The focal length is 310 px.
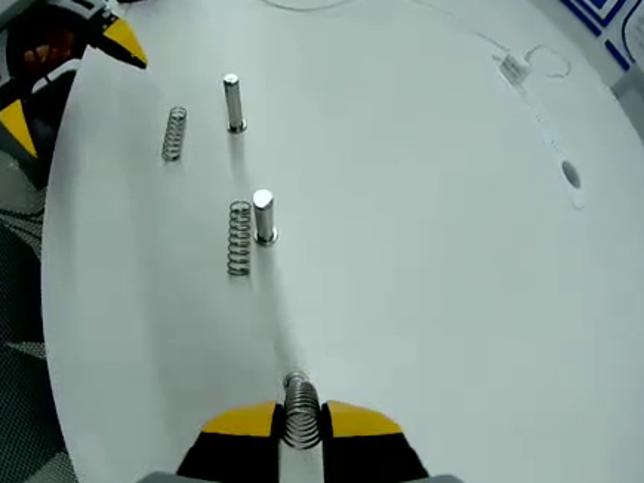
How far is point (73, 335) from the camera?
0.174 m

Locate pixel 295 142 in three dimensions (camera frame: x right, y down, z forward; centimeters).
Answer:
(-2.2, -8.3, 25.4)

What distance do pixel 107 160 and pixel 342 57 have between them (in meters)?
0.265

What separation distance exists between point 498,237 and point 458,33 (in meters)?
0.350

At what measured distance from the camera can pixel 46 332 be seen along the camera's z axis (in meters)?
0.170

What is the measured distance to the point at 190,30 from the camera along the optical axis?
11.82 inches

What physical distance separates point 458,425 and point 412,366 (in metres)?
0.066

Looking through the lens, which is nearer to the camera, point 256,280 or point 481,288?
point 256,280

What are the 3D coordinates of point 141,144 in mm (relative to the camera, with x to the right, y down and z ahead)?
(-159, -89, 236)

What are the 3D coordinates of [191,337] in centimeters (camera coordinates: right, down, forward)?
(-8.8, 6.4, 19.1)

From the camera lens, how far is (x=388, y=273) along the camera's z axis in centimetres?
22.6

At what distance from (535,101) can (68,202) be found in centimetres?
58.5

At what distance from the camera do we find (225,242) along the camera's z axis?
217 millimetres

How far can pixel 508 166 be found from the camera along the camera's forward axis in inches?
11.29

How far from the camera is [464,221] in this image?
25.2 cm

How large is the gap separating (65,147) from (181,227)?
0.175 metres

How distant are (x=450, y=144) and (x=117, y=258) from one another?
1.026 ft

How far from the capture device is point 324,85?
284 mm

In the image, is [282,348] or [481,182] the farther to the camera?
[481,182]

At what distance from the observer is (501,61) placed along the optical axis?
1.215 ft

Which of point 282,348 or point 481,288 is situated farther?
point 481,288

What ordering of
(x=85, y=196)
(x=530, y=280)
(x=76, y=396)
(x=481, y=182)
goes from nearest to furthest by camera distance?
1. (x=76, y=396)
2. (x=85, y=196)
3. (x=530, y=280)
4. (x=481, y=182)

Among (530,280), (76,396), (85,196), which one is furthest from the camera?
(530,280)
